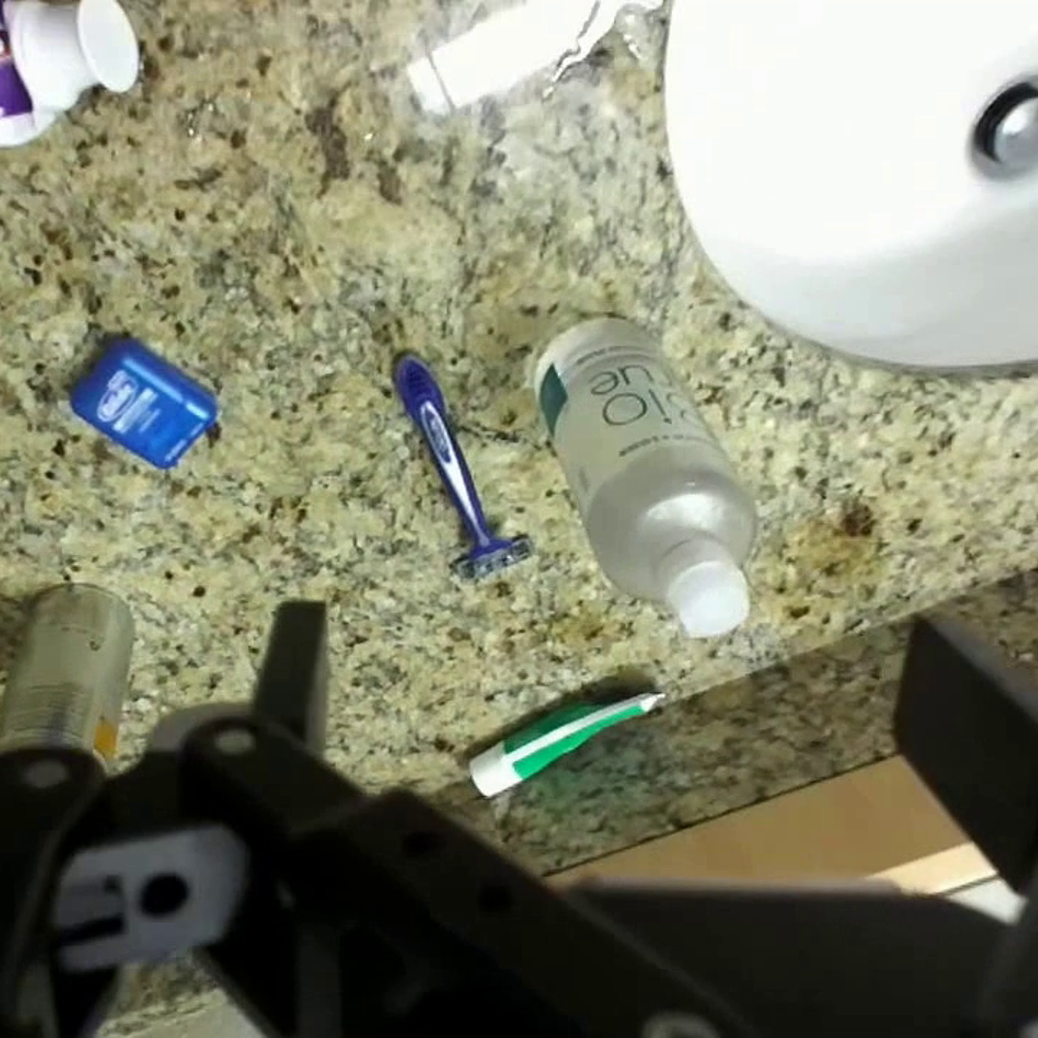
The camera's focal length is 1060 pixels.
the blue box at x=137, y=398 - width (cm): 5
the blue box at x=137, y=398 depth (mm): 432
